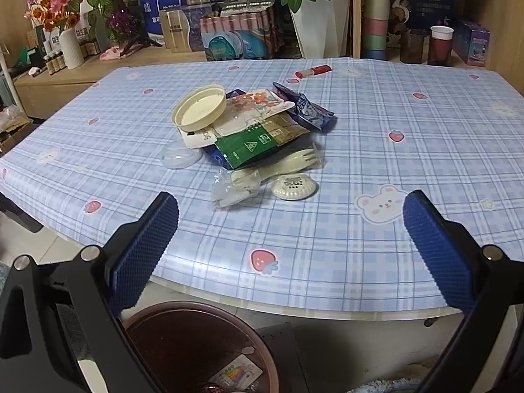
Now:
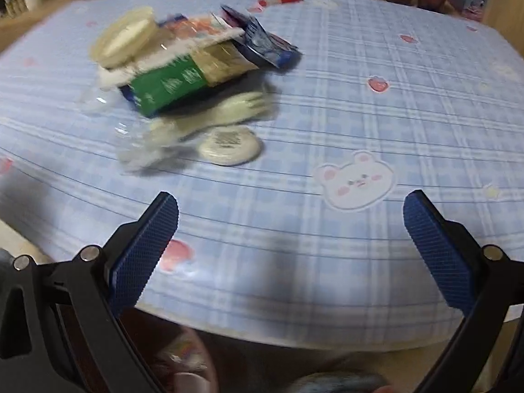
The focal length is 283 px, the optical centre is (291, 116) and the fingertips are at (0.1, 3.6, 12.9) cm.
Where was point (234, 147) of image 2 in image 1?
[298, 187]
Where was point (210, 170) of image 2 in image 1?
[282, 204]
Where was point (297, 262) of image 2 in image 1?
[348, 257]
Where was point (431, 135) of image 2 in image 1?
[438, 169]
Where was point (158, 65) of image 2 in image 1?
[236, 131]
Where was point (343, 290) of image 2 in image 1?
[381, 273]
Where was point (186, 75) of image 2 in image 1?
[261, 138]
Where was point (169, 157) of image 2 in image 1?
[250, 197]
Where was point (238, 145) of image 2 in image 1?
[301, 185]
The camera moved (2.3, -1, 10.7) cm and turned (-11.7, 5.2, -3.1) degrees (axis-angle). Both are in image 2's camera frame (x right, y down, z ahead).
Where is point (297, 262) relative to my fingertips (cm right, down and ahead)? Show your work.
Match in image 1: (348, 257)
Lens distortion: too large to triangulate
Estimated depth ≈ 17.3 cm
Right of the camera ≈ 0.4 cm
Down from the camera ≈ 9.8 cm
Offset = (right, down, depth) - fingertips = (0.4, 9.8, 17.3) - (0.1, 3.6, 12.9) = (0.3, 6.2, 4.4) cm
Between the fingers? no
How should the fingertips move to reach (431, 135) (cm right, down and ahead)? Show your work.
Match in image 1: (438, 169)
Lens distortion: too large to triangulate
Estimated depth ≈ 26.6 cm
Right of the camera ≈ 14.4 cm
Down from the camera ≈ 1.9 cm
Offset = (right, down, depth) - fingertips = (14.4, 1.9, 26.6) - (0.1, 3.6, 12.9) = (14.3, -1.7, 13.7) cm
Between the fingers? no
